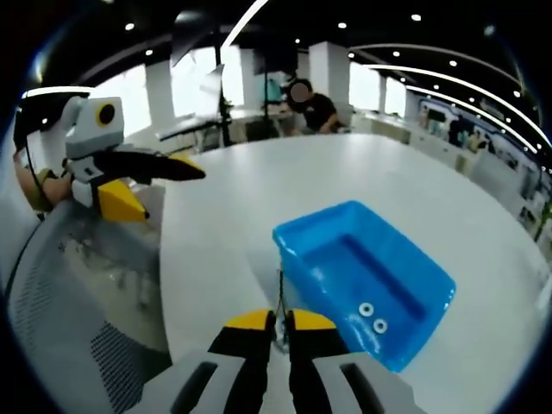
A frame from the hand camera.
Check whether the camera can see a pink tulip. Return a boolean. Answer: False
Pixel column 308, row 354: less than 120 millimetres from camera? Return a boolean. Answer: True
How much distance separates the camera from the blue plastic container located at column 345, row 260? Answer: Roughly 213 millimetres
